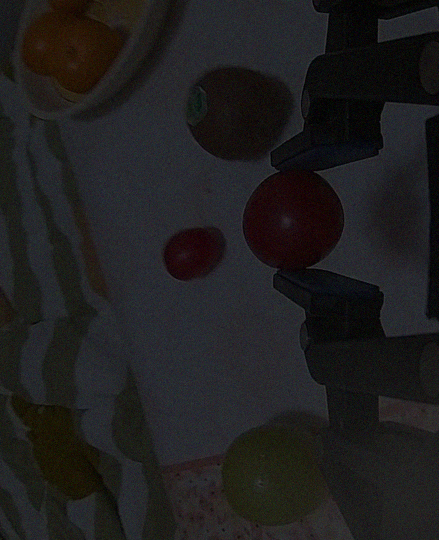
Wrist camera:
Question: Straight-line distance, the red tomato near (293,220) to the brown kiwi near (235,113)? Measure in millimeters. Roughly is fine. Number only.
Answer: 135

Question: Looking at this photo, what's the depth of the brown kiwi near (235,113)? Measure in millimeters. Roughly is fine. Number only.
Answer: 260

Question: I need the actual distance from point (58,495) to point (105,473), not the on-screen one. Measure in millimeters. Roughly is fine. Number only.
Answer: 116

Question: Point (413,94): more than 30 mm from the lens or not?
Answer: yes

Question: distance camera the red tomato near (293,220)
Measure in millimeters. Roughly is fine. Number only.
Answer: 145

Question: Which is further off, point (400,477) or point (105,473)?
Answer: point (105,473)

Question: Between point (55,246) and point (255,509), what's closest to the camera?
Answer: point (255,509)

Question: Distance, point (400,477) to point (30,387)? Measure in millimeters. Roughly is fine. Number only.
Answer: 702

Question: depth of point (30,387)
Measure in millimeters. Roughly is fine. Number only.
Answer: 693

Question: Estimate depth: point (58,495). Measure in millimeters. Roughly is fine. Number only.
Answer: 700

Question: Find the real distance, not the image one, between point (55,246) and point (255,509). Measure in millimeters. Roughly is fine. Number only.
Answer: 600

